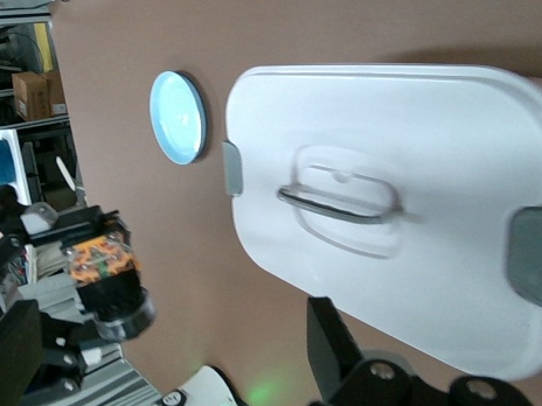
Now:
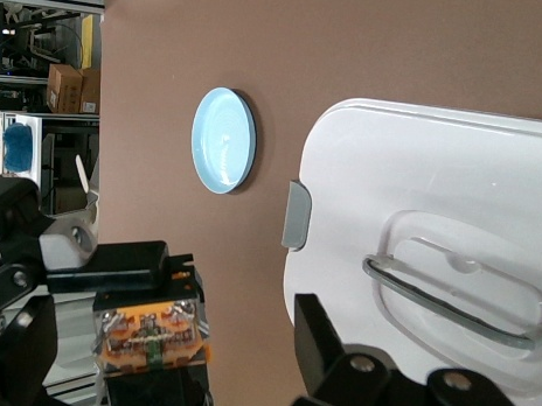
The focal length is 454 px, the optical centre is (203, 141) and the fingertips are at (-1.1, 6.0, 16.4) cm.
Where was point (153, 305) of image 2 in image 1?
[94, 240]
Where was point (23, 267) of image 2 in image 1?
[16, 235]
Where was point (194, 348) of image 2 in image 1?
[124, 260]
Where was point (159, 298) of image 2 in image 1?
[96, 236]
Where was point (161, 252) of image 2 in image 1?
[96, 211]
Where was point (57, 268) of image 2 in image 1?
[35, 232]
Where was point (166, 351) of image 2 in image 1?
[108, 266]
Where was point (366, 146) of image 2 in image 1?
[267, 104]
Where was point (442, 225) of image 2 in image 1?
[326, 152]
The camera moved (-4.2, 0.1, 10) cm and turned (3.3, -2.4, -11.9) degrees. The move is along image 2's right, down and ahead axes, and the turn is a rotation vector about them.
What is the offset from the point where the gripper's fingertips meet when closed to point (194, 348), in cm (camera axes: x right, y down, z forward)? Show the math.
Same point in image 1: (124, 260)
Lens distortion: small
Without the rotation = (124, 260) rotated by (-3.3, 2.4, 11.9) degrees = (117, 270)
Shift in y = 270 - 348 = -78 px
Pixels from centre = 270 - 141 = 129 px
Depth = (focal length · move down - pixels from centre · move ahead) / shift = (454 · 0.1 - 129 · 10) / (-78) = (45.4 - 1290) / (-78) = -1244.6 / (-78) = 16.0 cm
Right of the camera = (x - centre x) · depth / focal length = (194 - 203) · 16.0 / 454 = -0.3 cm
Down from the camera = (y - centre y) · depth / focal length = (348 - 141) · 16.0 / 454 = 7.3 cm
Offset = (right, down, depth) - fingertips = (-0.3, 7.3, 16.0) - (-1.1, 6.0, 16.4) = (0.8, 1.3, -0.4) cm
Would closing now pinch that exact spot? maybe
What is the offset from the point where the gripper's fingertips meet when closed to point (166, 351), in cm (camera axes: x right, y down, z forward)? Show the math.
Same point in image 1: (108, 266)
Lens distortion: small
Without the rotation = (108, 266) rotated by (-3.3, 2.4, 11.9) degrees = (100, 272)
Shift in y = 272 - 351 = -79 px
Pixels from centre = 272 - 141 = 131 px
Depth = (focal length · move down - pixels from centre · move ahead) / shift = (454 · 0.1 - 131 · 10) / (-79) = (45.4 - 1310) / (-79) = -1264.6 / (-79) = 16.0 cm
Right of the camera = (x - centre x) · depth / focal length = (166 - 203) · 16.0 / 454 = -1.3 cm
Down from the camera = (y - centre y) · depth / focal length = (351 - 141) · 16.0 / 454 = 7.4 cm
Offset = (right, down, depth) - fingertips = (-1.3, 7.4, 16.0) - (-1.1, 6.0, 16.4) = (-0.2, 1.4, -0.4) cm
Would closing now pinch that exact spot? maybe
